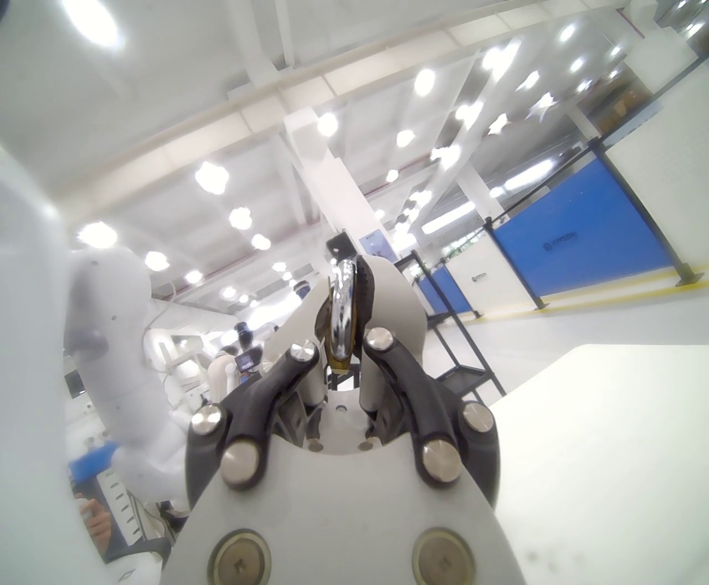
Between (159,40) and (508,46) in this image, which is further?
(508,46)

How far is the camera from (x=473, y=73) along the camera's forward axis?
435.3 cm

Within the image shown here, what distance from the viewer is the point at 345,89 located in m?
3.254

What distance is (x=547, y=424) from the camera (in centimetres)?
43.0

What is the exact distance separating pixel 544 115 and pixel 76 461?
9.139m

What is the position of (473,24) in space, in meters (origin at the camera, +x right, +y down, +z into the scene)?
(1.639, -3.552, 3.470)

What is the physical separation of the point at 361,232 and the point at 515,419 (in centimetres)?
321.4

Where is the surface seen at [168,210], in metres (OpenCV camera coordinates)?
(-2.725, -1.024, 3.781)

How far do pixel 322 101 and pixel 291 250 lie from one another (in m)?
3.534

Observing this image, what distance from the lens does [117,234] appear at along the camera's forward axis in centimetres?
360.2

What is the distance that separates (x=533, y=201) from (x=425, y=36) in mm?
2815

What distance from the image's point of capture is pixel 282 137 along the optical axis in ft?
11.561

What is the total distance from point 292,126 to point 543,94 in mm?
5247

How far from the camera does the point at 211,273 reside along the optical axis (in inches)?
224.24

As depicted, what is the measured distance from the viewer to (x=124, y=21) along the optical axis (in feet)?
6.699

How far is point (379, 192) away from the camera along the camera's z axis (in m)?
5.892

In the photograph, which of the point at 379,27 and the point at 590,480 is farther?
the point at 379,27

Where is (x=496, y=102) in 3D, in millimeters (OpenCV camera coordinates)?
(2553, -3218, 4680)

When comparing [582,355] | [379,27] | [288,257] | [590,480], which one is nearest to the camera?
[590,480]

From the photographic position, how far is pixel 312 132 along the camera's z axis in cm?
325.8

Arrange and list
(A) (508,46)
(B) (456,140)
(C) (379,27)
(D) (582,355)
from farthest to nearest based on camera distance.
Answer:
1. (B) (456,140)
2. (A) (508,46)
3. (C) (379,27)
4. (D) (582,355)

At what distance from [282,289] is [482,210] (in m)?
5.111

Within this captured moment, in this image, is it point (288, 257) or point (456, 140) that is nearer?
point (456, 140)
